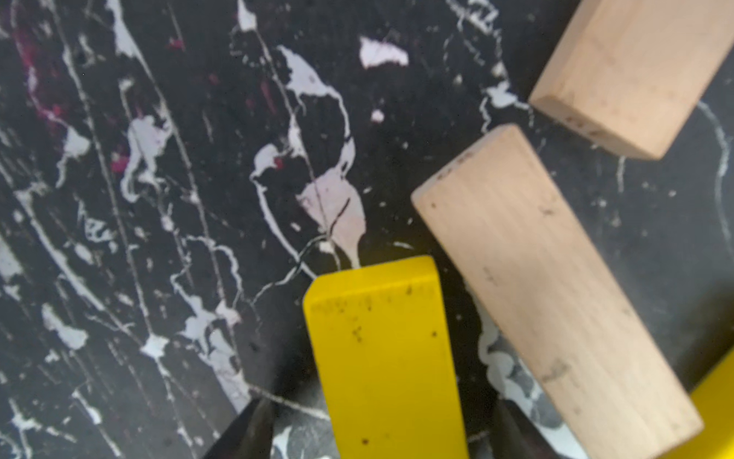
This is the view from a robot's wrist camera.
### Camera distance of the tan block at pixel (554, 314)? Roughly is fine. Reply in plain English.
I'd estimate 7 cm.

### Which is further off, the yellow block at pixel (378, 324) or point (490, 354)? Reply in plain English.
My answer is point (490, 354).

### distance camera point (143, 259)
Roughly is fine. Reply in plain English.
Depth: 10 cm.

### What's the depth of point (338, 285) in this frame? Roughly is fine. Reply in plain English.
Roughly 8 cm from the viewpoint.

### Order point (480, 234) and point (251, 307) by distance to the camera: which is closest? Reply in plain English.
Closer: point (480, 234)

### Depth estimate for point (629, 370), please. Roughly is fine. Reply in plain English.
Somewhere near 7 cm.

